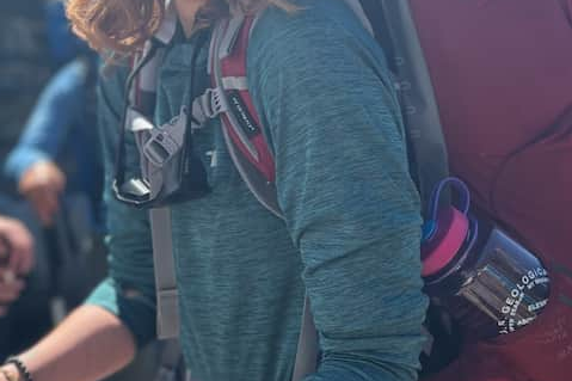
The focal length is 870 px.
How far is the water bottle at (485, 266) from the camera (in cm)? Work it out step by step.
Edges: (428, 197), (542, 312)
True span ≈ 22.2 cm
Span in the image = √((542 - 428)² + (312 - 197)²) = 162 px
Distance from the camera = focal length × true span / span in the image = 870 × 22.2 / 162 = 119.2 cm
